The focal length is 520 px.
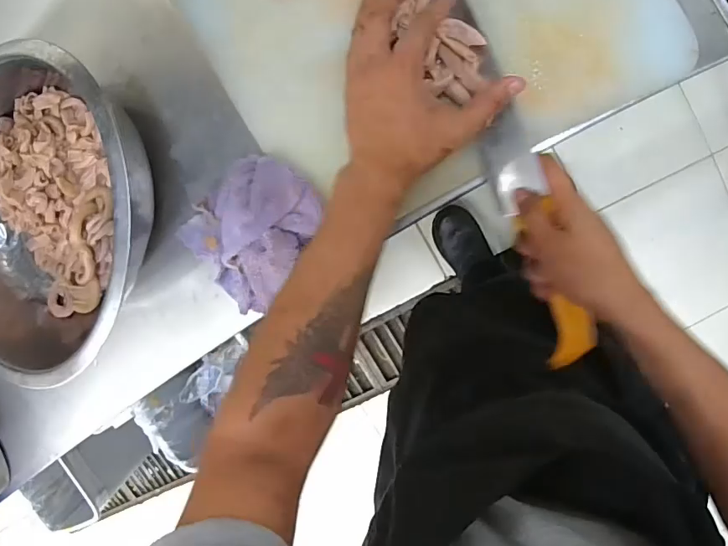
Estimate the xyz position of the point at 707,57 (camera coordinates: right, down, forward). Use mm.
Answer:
(308, -215, 369)

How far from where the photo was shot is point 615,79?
1.262 feet

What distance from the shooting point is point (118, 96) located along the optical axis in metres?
0.509

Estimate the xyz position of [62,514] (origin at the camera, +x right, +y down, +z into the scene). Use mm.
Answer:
(-965, 716, 1292)

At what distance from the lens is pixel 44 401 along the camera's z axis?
2.128 ft

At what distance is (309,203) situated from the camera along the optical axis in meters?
0.463

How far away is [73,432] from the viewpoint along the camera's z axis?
2.138 ft

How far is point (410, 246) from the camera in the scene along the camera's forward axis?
4.624 feet

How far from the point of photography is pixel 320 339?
36.6cm

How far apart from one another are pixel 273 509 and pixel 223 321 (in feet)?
0.897

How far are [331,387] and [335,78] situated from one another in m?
0.274

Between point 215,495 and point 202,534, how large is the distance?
43 mm

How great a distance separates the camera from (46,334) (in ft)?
1.869

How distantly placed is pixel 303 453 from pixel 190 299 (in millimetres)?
258

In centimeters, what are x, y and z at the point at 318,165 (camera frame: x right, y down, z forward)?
(-4.1, -9.8, 46.1)

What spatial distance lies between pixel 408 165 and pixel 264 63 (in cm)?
18.8

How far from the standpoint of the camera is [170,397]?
104.0cm
